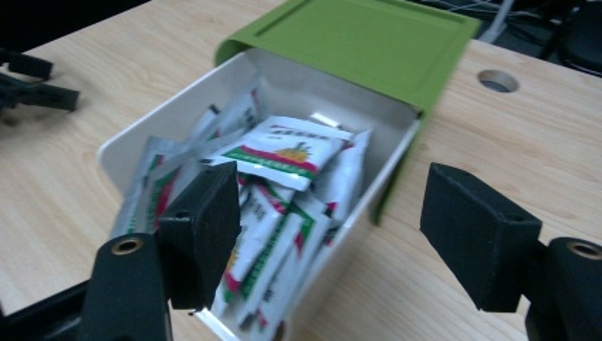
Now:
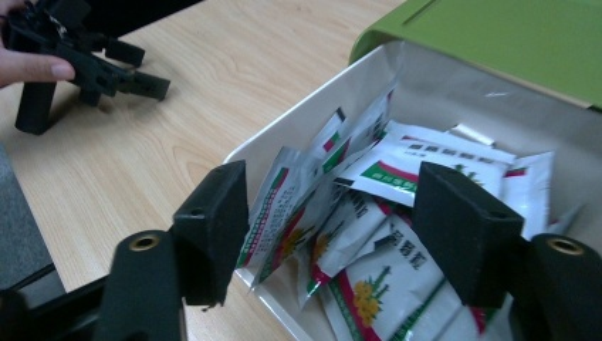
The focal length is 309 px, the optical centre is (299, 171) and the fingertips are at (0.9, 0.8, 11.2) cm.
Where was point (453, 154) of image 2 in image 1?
[302, 135]
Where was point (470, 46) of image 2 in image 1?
[305, 51]
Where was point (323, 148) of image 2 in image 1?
[199, 138]
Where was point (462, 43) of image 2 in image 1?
[299, 49]
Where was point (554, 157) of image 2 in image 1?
[373, 132]
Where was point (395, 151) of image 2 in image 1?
[260, 136]
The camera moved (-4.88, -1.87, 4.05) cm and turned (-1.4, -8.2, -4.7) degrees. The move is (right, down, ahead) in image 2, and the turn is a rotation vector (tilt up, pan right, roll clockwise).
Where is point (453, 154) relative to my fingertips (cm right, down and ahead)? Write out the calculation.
Match in image 1: (302, 135)
Lens distortion: small
Corrected for the turn = (302, 135) rotated by (1.4, 8.2, 4.7) degrees = (350, 129)
Disparity in x = 350 - 453 = -103 px
Pixels from centre = 350 - 299 = 51 px
Depth = (focal length * move right - pixels from centre * move ahead) / disparity = (309 * (-4.88) - 51 * 4.05) / (-103) = (-1507.92 - 206.55) / (-103) = -1714.47 / (-103) = 16.6 cm
Right of the camera = (x - centre x) * depth / focal length = (453 - 299) * 16.6 / 309 = 8.3 cm
Down from the camera = (y - centre y) * depth / focal length = (154 - 171) * 16.6 / 309 = -0.9 cm
From the fingertips = (right, down, depth) - fingertips = (8.3, -0.9, 16.6) - (0.9, 0.8, 11.2) = (7.4, -1.7, 5.4) cm
Between the fingers? no
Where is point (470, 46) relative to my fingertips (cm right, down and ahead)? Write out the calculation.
Match in image 1: (305, 51)
Lens distortion: small
Corrected for the turn = (305, 51) rotated by (1.4, 8.2, 4.7) degrees = (360, 43)
Disparity in x = 360 - 470 = -110 px
Pixels from centre = 360 - 299 = 61 px
Depth = (focal length * move right - pixels from centre * move ahead) / disparity = (309 * (-4.88) - 61 * 4.05) / (-110) = (-1507.92 - 247.05) / (-110) = -1754.97 / (-110) = 16.0 cm
Right of the camera = (x - centre x) * depth / focal length = (470 - 299) * 16.0 / 309 = 8.9 cm
Down from the camera = (y - centre y) * depth / focal length = (46 - 171) * 16.0 / 309 = -6.5 cm
From the fingertips = (right, down, depth) - fingertips = (8.9, -6.5, 16.0) - (0.9, 0.8, 11.2) = (8.0, -7.3, 4.8) cm
Between the fingers? no
